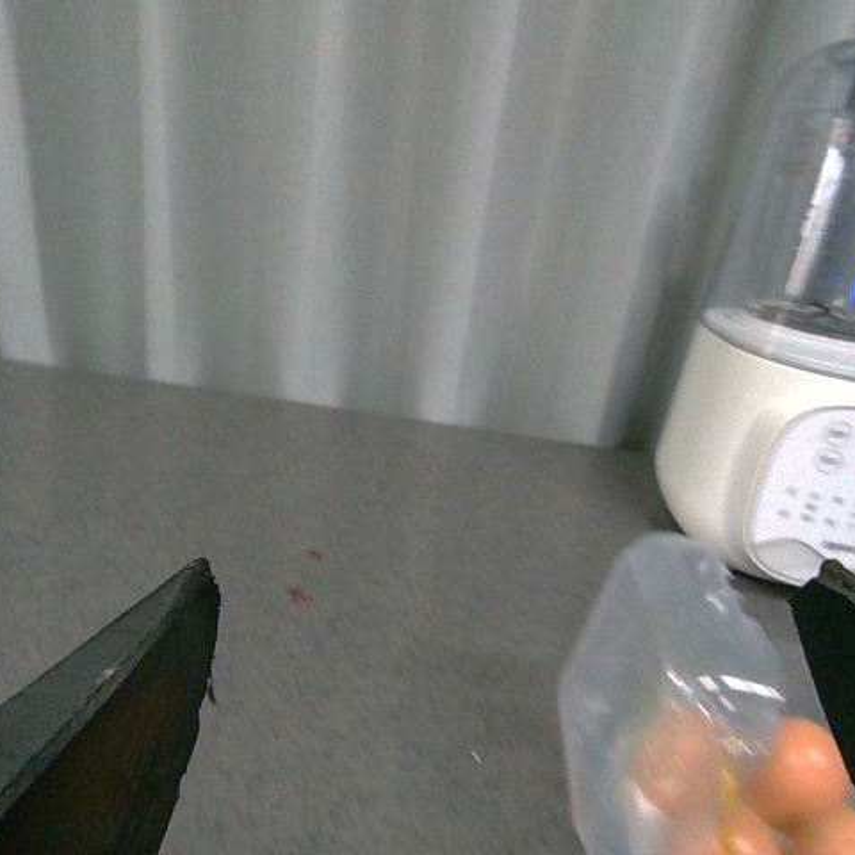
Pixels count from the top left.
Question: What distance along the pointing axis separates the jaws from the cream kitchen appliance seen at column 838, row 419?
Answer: Roughly 31.3 cm.

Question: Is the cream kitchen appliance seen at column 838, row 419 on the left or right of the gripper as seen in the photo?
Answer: Right.

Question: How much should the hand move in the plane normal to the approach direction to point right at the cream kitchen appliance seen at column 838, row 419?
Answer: 24.1 cm to the right and 14.3 cm down.

